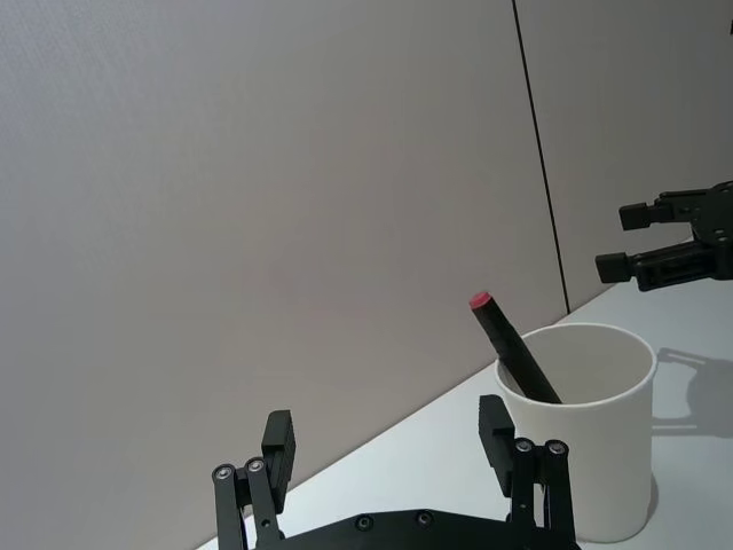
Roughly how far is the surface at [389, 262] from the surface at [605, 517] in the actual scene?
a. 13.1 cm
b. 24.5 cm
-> b
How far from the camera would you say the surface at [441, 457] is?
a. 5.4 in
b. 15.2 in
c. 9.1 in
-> b
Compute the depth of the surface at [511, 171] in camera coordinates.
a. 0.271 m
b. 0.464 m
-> b
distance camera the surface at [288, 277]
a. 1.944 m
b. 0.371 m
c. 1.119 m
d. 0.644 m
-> b
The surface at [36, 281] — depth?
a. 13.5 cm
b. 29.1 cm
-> b
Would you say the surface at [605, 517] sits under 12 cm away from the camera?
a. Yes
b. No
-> b
